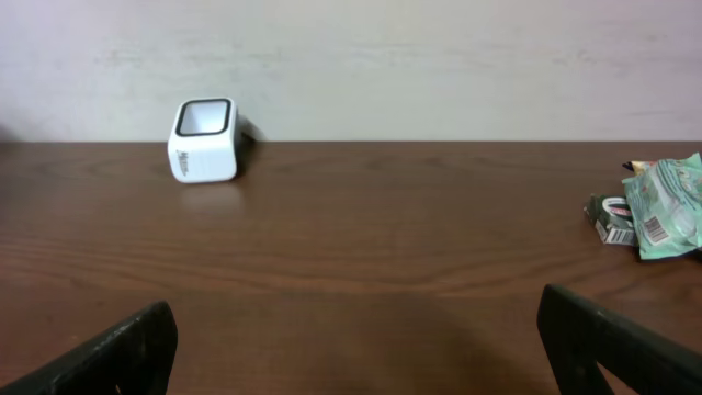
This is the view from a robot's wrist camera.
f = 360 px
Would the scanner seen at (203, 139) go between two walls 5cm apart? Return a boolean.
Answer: False
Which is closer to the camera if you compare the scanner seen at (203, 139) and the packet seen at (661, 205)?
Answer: packet
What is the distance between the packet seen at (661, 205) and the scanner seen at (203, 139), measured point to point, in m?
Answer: 0.514
